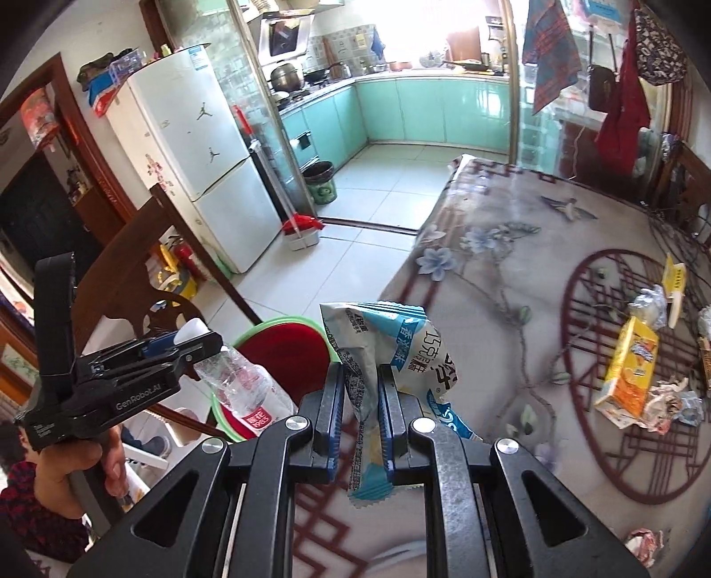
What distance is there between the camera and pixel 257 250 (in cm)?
175.1

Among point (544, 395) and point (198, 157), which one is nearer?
point (544, 395)

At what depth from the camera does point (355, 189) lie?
203.9 centimetres

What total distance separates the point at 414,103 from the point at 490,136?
771mm

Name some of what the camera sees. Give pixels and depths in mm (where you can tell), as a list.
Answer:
- scrap (645,545)
- foil ball (649,302)
- desk (511,284): 339 mm
- yellow juice carton (629,371)
- crumpled blue-and-white wrapper (378,351): 116 mm

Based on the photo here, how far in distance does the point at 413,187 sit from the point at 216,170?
1.369 metres

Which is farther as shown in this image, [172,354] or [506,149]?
[506,149]

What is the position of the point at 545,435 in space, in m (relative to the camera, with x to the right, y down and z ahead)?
(0.202, 0.144, 0.214)

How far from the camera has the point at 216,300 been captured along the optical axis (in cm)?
161.4

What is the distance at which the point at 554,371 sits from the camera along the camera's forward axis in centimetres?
25.2

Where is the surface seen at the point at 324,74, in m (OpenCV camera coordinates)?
(-0.305, -2.137, 1.932)

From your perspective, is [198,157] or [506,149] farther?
[506,149]

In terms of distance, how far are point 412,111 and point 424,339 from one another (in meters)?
2.746

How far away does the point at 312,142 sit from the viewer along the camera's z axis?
190.8cm

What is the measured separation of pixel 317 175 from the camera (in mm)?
1793

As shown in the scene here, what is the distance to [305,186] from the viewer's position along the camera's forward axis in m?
1.683

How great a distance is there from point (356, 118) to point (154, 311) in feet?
8.515

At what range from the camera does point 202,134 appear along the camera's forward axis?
1104mm
